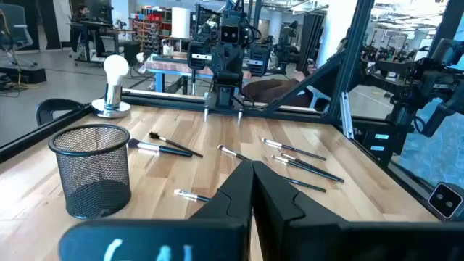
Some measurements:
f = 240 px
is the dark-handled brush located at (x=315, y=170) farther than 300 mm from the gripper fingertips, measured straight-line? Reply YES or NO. YES
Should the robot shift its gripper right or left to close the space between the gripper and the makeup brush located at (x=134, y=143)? left
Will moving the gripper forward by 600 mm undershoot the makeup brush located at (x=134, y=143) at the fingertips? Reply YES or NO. NO
